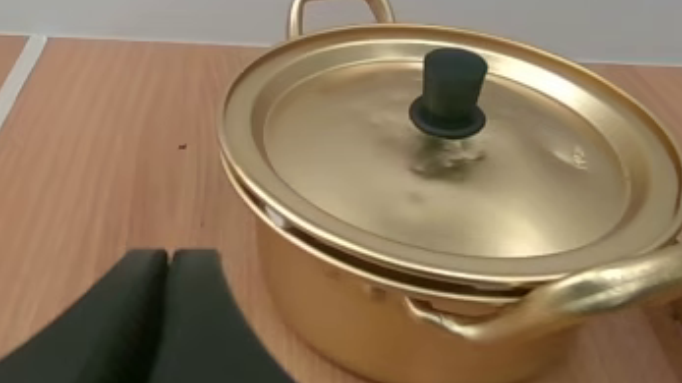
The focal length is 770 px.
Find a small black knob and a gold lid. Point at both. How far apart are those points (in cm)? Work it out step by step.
Small black knob: pixel (447, 112), depth ≈ 27.4 cm
Gold lid: pixel (568, 183), depth ≈ 26.2 cm
Gap across the image ≈ 4.6 cm
Depth gap = 27.4 - 26.2 = 1.2 cm
Straight-line distance = √(gap across the image² + depth gap²) = √(4.6² + 1.2²) = 4.8 cm
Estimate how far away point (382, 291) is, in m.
0.232
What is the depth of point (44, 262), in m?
0.322
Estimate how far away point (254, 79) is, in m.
0.310
